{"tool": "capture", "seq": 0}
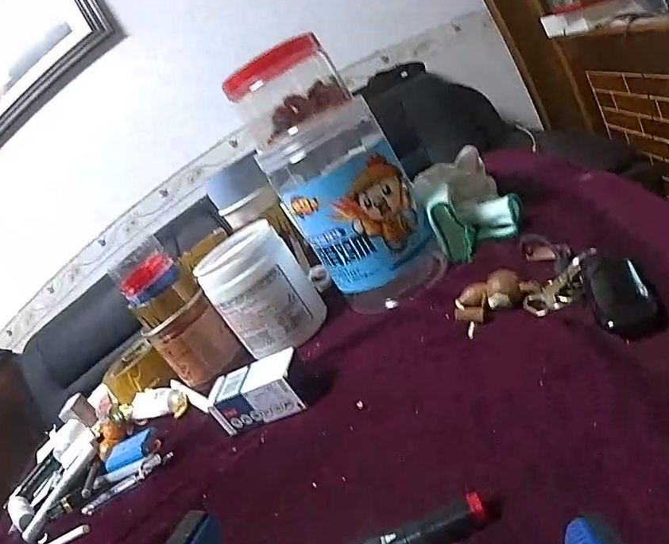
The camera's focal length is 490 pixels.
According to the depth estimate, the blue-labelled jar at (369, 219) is thirty-seven centimetres from the camera.
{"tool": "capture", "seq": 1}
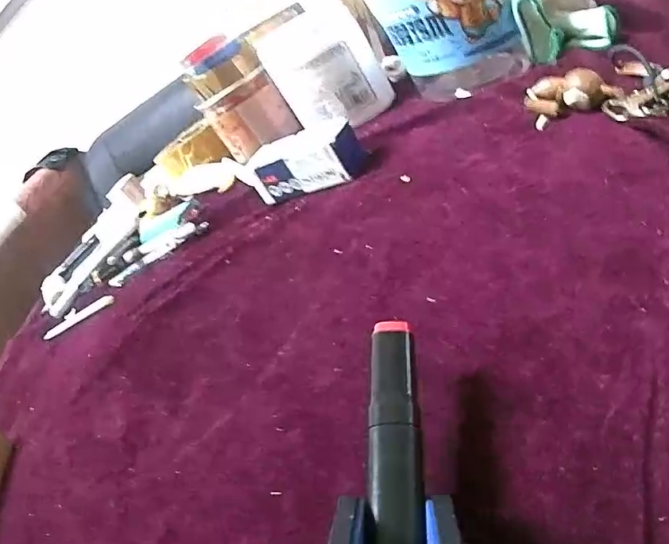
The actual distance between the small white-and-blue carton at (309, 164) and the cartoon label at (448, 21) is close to fourteen centimetres.
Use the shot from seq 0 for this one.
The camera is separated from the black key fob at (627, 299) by twenty-four centimetres.
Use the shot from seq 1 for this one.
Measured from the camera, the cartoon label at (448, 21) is thirty-one centimetres away.
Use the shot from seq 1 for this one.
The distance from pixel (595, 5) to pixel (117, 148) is one hundred sixty centimetres.
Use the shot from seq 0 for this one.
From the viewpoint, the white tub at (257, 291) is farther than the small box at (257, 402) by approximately seven centimetres.
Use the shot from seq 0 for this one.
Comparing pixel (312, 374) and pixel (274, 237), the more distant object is pixel (274, 237).
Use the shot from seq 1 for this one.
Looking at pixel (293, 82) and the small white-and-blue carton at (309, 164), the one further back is pixel (293, 82).
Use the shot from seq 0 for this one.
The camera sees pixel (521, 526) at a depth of seventeen centimetres.
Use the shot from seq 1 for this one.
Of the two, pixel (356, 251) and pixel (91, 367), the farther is pixel (91, 367).
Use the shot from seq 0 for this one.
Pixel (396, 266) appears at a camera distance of thirty-nine centimetres.
